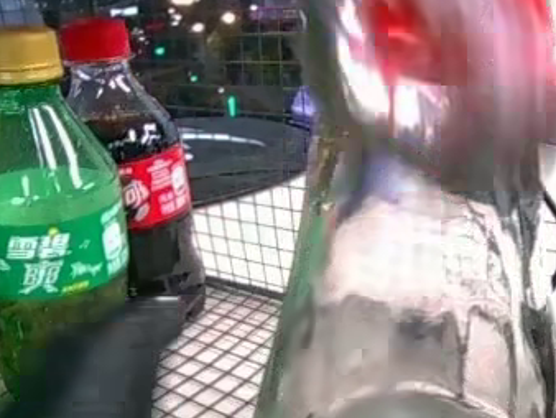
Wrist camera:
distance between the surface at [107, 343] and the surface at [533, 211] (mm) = 55
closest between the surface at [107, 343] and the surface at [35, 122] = surface at [107, 343]
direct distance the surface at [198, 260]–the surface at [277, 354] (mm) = 265
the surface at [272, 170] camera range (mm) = 579
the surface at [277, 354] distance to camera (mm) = 89
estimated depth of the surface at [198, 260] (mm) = 351
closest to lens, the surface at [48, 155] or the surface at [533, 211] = surface at [533, 211]
